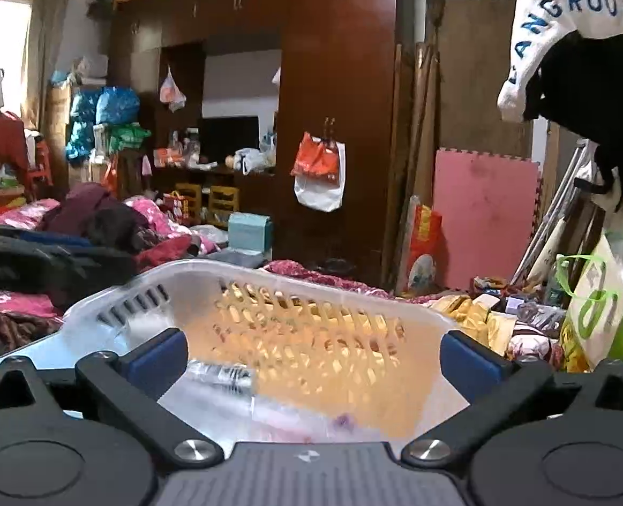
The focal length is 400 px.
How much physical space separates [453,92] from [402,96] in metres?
0.486

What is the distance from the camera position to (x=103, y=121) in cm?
280.2

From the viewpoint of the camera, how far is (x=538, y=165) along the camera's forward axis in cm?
231.7

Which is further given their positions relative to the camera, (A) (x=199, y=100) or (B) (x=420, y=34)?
(A) (x=199, y=100)

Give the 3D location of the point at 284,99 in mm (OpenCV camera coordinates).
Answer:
(-182, -1008, 2503)

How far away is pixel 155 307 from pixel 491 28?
2864 mm

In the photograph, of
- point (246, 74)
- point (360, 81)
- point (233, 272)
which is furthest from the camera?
point (246, 74)

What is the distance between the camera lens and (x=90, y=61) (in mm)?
3024

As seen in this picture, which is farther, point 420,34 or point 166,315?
point 420,34

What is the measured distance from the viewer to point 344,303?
36.2 cm

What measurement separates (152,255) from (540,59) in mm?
1235

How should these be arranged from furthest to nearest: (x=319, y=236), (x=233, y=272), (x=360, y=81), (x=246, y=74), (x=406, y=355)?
(x=246, y=74) > (x=319, y=236) > (x=360, y=81) > (x=233, y=272) > (x=406, y=355)

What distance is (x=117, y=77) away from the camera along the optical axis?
3.150m

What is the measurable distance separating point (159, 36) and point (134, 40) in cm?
35.1

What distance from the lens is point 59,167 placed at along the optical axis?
3.056 meters

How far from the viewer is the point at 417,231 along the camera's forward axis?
247.8 centimetres

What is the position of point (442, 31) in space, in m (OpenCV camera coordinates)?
(0.931, -1.568, 2.418)

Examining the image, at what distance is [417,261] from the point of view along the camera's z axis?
99.04 inches

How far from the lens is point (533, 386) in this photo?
0.073 m

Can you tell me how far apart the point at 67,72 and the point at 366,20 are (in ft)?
9.420

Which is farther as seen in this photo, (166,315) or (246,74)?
(246,74)

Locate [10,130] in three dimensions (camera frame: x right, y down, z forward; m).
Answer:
(-2.397, -0.946, 2.401)

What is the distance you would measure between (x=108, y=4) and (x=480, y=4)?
340.2 cm
